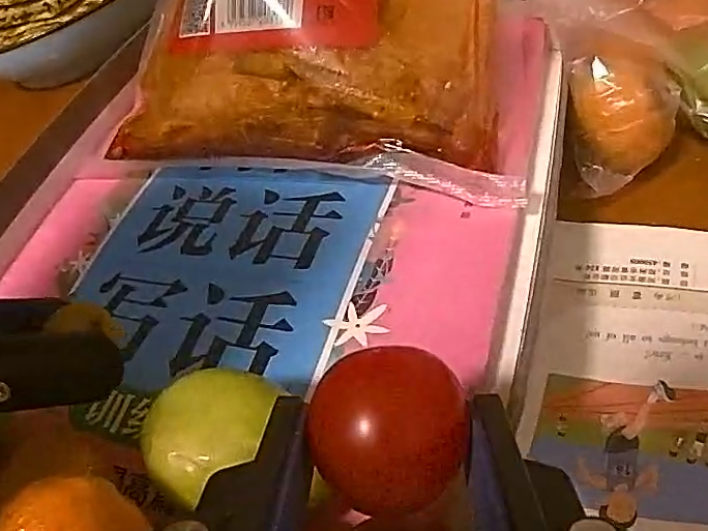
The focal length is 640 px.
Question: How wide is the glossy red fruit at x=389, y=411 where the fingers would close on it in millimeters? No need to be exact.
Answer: 28 mm.

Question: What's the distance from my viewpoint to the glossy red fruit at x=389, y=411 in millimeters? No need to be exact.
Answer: 105 mm.

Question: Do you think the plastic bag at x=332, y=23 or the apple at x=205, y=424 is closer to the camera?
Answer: The apple.

